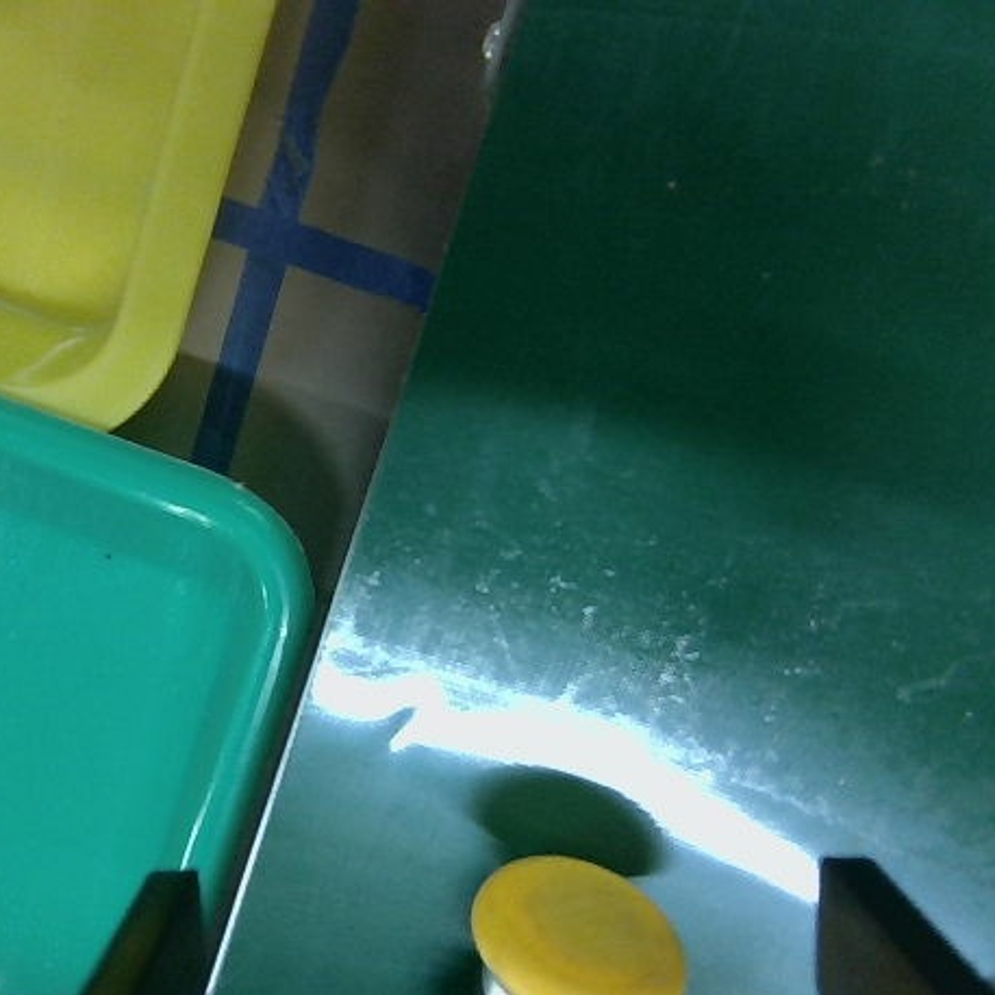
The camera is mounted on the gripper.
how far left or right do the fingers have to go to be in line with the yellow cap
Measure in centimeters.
1.5 to the right
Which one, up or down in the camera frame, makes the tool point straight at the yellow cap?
down
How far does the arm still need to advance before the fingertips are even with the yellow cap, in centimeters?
1.3
